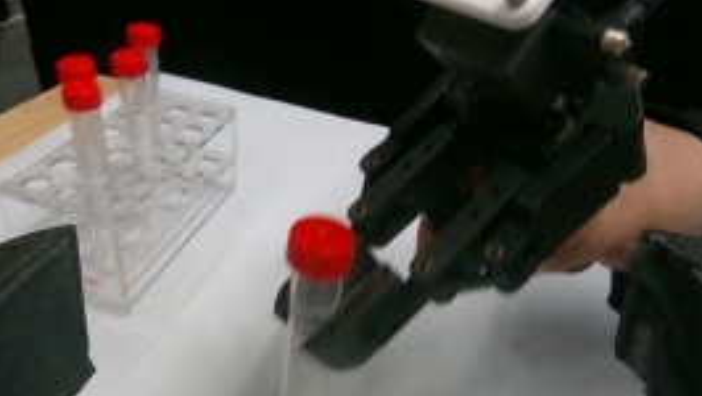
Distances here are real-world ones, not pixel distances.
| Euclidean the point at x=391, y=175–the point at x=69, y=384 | 15.6cm |
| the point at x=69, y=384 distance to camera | 8.2cm |
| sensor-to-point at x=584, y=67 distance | 18.4cm |
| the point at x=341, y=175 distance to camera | 49.7cm |
